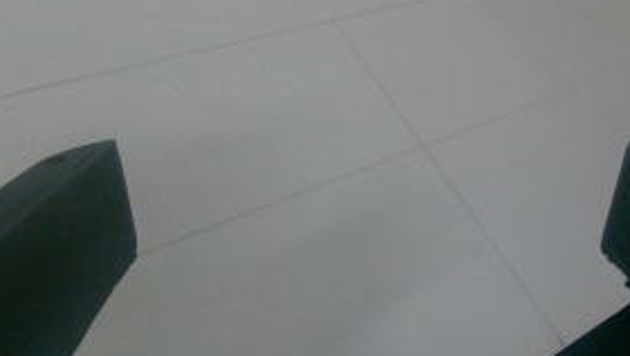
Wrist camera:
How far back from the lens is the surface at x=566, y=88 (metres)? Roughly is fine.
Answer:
It's roughly 0.28 m from the lens.
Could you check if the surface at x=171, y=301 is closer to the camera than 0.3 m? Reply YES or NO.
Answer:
YES.
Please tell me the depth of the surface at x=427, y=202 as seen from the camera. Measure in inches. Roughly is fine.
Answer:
Estimated at 9 in.
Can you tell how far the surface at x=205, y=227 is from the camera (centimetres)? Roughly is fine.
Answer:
Depth: 20 cm.
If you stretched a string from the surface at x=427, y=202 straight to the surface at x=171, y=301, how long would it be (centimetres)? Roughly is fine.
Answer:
approx 12 cm
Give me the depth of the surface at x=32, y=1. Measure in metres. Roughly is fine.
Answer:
0.25 m, roughly.
